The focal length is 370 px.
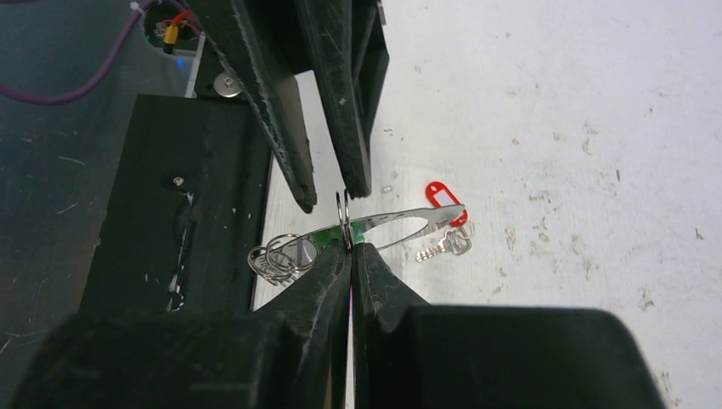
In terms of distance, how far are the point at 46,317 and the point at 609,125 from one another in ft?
1.817

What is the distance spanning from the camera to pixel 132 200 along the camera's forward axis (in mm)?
325

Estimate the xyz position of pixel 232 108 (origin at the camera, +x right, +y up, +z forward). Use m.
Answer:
(-0.124, 0.093, 0.361)

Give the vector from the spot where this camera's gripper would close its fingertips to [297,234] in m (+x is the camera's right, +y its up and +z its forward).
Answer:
(-0.051, -0.009, 0.179)

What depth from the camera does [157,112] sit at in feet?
1.160

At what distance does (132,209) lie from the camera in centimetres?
32.2

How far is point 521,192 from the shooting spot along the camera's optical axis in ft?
1.175

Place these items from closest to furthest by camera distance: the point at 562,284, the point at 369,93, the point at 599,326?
the point at 599,326 < the point at 369,93 < the point at 562,284

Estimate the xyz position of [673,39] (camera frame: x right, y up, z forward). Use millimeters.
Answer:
(378, 196, 438)

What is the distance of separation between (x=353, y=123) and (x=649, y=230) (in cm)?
37.3

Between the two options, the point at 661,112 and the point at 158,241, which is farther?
the point at 661,112

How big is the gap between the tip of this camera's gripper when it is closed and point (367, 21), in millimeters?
93

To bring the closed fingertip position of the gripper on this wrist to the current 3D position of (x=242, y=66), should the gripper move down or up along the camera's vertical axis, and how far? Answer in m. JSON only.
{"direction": "up", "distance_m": 0.063}

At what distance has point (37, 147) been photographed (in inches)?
13.17

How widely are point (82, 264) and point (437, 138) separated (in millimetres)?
337

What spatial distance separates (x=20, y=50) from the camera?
0.365 metres

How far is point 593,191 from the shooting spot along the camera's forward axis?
1.197 ft

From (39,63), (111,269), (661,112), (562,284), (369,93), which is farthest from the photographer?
(661,112)

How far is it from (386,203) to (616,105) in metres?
0.285

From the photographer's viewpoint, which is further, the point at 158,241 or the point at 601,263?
the point at 601,263

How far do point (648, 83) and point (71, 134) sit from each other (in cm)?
60.5

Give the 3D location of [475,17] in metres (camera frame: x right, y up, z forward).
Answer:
(0.136, 0.215, 0.425)

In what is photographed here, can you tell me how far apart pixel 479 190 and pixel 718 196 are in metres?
0.252

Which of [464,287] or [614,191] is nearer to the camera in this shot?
[464,287]

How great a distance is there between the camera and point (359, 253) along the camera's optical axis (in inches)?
4.85

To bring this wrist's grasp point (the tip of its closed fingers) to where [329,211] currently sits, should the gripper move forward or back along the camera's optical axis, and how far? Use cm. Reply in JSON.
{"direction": "forward", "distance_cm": 18.8}

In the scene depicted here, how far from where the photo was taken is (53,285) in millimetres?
298
